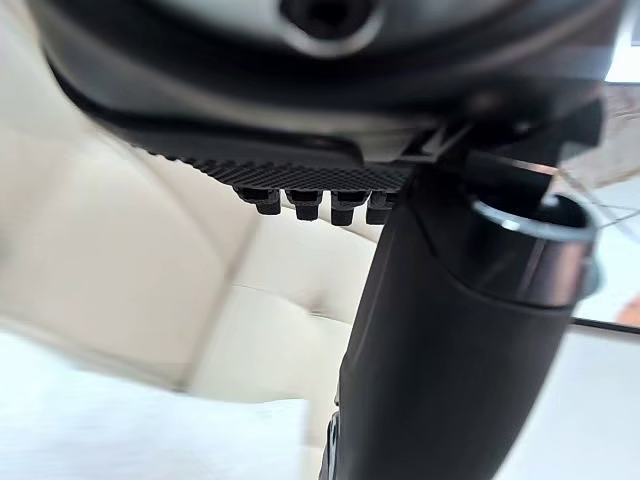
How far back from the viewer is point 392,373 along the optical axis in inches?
2.52

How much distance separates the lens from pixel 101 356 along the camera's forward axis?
330mm

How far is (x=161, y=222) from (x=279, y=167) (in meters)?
0.414

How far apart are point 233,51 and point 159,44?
0.010m

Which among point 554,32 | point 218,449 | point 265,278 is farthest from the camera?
point 265,278

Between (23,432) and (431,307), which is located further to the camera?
(23,432)

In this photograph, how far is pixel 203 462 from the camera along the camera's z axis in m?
0.360

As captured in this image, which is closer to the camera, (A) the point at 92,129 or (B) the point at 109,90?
(B) the point at 109,90

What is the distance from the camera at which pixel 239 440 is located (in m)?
0.390

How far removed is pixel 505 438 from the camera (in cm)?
6.3

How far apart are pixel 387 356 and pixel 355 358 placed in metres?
0.014

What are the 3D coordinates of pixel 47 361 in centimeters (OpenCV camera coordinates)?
(-29.1, 10.8, 30.1)

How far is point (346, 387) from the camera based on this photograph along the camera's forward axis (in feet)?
0.262

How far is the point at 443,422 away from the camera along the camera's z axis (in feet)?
0.203

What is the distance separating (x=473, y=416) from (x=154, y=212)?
0.456 m

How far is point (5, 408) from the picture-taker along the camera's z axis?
0.268m

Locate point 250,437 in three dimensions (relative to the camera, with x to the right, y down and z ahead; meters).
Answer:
(-0.108, 0.242, 0.398)

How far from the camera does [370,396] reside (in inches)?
2.76

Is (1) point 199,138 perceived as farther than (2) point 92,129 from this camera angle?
No

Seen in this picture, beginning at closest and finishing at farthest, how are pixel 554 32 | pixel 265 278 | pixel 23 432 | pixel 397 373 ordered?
1. pixel 554 32
2. pixel 397 373
3. pixel 23 432
4. pixel 265 278

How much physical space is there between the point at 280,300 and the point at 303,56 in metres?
0.478

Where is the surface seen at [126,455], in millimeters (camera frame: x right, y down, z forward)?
(-214, 208, 309)

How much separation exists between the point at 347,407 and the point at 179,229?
420 mm
